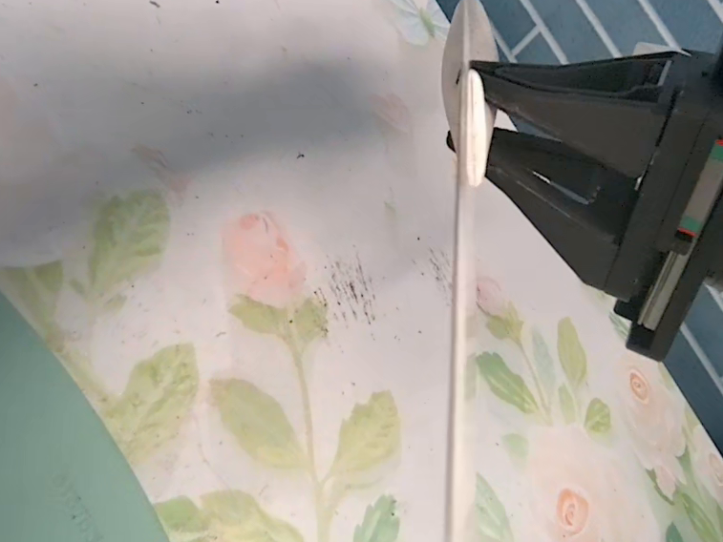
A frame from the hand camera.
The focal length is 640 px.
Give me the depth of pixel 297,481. approx. 0.273 m
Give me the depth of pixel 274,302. approx. 0.303 m
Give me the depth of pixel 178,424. approx. 0.254 m
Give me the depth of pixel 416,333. approx. 0.351 m
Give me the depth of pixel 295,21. approx. 0.402 m
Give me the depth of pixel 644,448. approx. 0.444 m
